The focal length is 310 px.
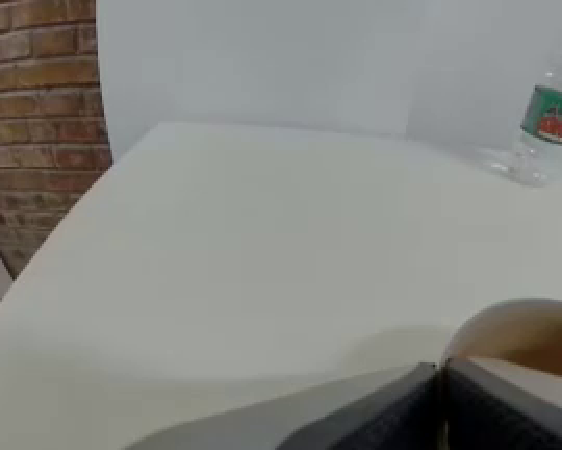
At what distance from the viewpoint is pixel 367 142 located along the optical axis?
36.4 centimetres

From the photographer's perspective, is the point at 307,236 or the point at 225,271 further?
the point at 307,236

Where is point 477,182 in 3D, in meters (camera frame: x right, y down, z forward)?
(0.207, -0.047, 0.289)

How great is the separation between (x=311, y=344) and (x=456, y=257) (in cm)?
12.4

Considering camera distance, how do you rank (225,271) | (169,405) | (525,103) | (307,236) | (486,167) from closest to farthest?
1. (169,405)
2. (225,271)
3. (307,236)
4. (486,167)
5. (525,103)

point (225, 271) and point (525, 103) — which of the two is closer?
point (225, 271)

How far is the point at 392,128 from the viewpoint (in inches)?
14.94

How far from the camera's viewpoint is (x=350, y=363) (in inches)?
5.96

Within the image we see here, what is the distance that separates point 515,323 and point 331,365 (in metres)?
0.091

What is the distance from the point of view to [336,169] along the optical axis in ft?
1.016

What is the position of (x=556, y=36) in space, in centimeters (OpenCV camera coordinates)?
(46.8, -36.4, 36.3)

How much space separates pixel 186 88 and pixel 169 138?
7.1 cm

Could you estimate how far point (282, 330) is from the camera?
0.561 feet

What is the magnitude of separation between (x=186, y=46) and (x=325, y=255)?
1.002 feet

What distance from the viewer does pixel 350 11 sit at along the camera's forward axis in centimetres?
30.9

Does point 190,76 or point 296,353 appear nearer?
point 296,353

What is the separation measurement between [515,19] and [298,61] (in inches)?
15.76

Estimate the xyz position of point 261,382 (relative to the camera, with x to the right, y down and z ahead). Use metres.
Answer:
(-0.013, 0.074, 0.149)

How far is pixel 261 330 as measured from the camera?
0.173 metres

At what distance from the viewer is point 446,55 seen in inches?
17.20

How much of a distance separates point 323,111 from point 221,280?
265 mm

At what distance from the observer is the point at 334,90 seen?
36.6cm

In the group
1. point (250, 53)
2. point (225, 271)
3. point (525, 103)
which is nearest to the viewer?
point (225, 271)
